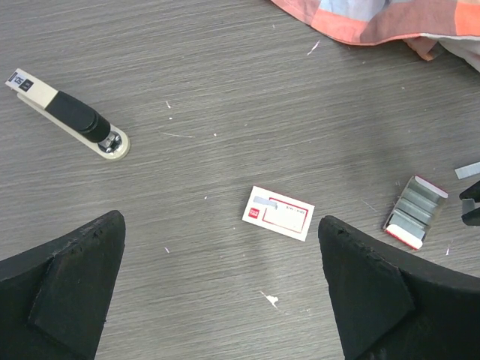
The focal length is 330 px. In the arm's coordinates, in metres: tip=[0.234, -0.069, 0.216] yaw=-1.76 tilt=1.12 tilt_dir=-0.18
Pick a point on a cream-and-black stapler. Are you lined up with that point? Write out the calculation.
Cream-and-black stapler: pixel (64, 110)
Spot straight below the gripper: (227, 245)
Error right in the picture ~ -0.157 m
Error up in the picture ~ 0.126 m
Picture right, in the arm's axes = (cos(yaw), sin(yaw)) = (cos(-1.76), sin(-1.76)) = (-0.188, -0.982)
Picture up, in the arm's axes = (-sin(yaw), cos(yaw)) = (0.982, -0.188)
Move = error right * picture right + error up * picture up = -0.157 * (-0.188, -0.982) + 0.126 * (0.982, -0.188) = (0.153, 0.130) m
New position = tip + move = (0.234, -0.069) + (0.153, 0.130) = (0.387, 0.061) m
Distance to move = sqrt(0.153**2 + 0.130**2) = 0.201 m
Lined up (within 0.02 m)? 0.201 >= 0.02, so no
